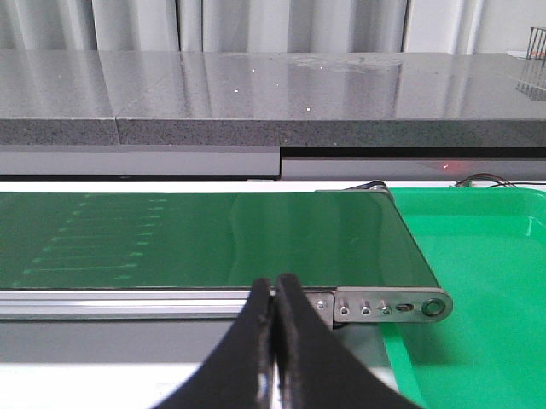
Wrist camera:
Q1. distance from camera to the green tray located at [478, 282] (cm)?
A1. 40.5 centimetres, roughly.

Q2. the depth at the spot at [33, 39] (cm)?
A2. The camera is 112.9 centimetres from the spot at [33, 39].

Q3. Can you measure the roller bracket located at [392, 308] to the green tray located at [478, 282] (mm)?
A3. About 160 millimetres, straight-line.

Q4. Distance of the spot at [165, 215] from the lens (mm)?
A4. Around 384 millimetres.

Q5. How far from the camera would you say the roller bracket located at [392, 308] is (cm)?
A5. 29.2 centimetres from the camera.

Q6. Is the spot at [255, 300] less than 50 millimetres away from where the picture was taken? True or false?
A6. False.

